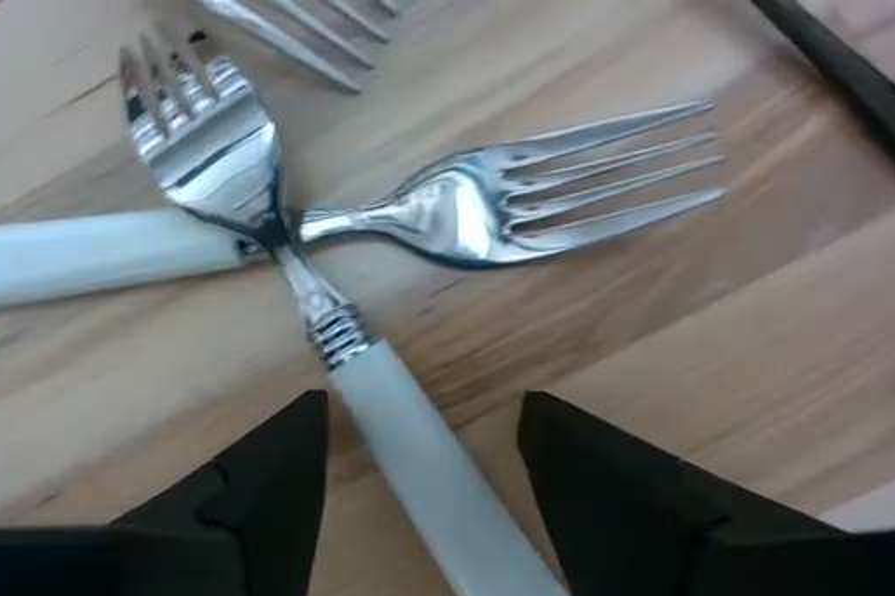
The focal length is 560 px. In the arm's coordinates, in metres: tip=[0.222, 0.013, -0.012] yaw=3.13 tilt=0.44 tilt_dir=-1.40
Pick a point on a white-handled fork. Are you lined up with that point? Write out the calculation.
White-handled fork: at (388, 409)
Spot straight below the gripper: (427, 416)
Offset right in the image ~ -0.007 m
Offset up in the image ~ 0.002 m
Image right, in the arm's axes = (cos(yaw), sin(yaw)) = (cos(3.13), sin(3.13)) = (-1.000, 0.012)
Image up, in the arm's axes = (-sin(yaw), cos(yaw)) = (-0.012, -1.000)
Move = offset right * image right + offset up * image up = -0.007 * (-1.000, 0.012) + 0.002 * (-0.012, -1.000) = (0.007, -0.002) m
Goal = tip + move = (0.222, 0.013) + (0.007, -0.002) = (0.229, 0.011) m
Distance to move = sqrt(0.007**2 + (-0.002)**2) = 0.007 m
Lined up (within 0.02 m)? 0.007 < 0.02, so yes
